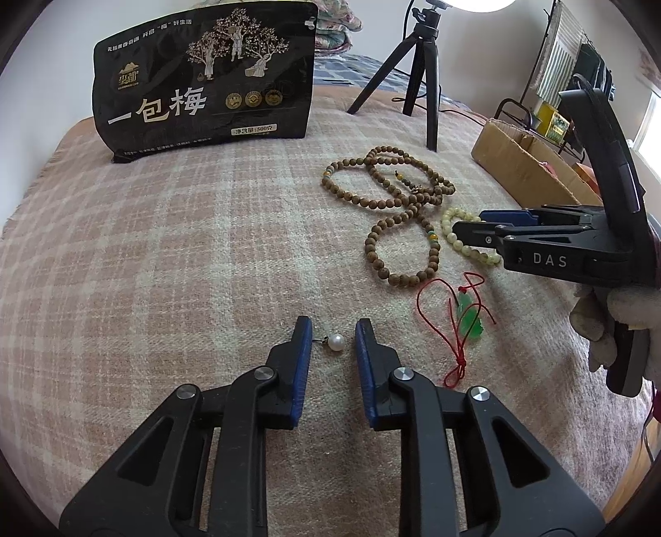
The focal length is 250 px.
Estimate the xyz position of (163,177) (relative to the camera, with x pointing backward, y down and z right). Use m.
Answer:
(-0.179, -0.073, -0.146)

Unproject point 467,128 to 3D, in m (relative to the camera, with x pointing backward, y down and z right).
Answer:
(-0.390, -0.254, 0.263)

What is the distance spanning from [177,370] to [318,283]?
0.088 meters

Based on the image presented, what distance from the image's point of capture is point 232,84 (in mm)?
186

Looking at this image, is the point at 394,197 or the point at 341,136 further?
the point at 341,136

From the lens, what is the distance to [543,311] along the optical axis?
147 millimetres

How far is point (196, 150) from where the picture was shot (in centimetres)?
21.0

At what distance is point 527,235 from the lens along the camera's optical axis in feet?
0.382

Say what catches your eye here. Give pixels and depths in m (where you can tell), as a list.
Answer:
- black snack bag [207, 83]: 0.178 m
- green pendant [469, 320]
- small pearl earring [336, 343]: 0.117 m

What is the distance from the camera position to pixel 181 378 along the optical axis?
94mm

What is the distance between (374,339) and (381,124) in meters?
0.303

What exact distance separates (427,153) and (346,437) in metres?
0.292

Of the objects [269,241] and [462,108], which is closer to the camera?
[269,241]

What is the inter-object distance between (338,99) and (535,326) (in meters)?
0.400

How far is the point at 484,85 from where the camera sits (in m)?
1.398

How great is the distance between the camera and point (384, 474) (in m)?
0.081

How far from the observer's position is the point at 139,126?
0.175 m

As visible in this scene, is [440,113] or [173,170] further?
[440,113]
